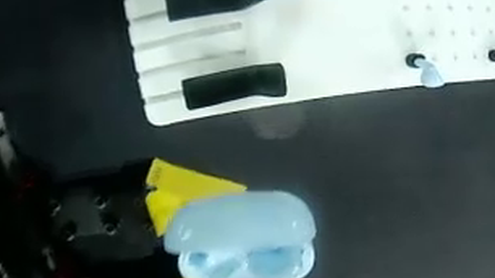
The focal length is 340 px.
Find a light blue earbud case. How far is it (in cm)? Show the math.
Pixel: (253, 243)
Endpoints: (164, 241), (313, 241)
Span in pixels = 313 - 164 = 149 px
Actual span ≈ 4.7 cm
Distance = focal length * actual span / span in pixels = 340 * 4.7 / 149 = 10.7 cm
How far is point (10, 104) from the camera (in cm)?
22.4
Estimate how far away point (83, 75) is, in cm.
22.4
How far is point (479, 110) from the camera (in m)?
0.255
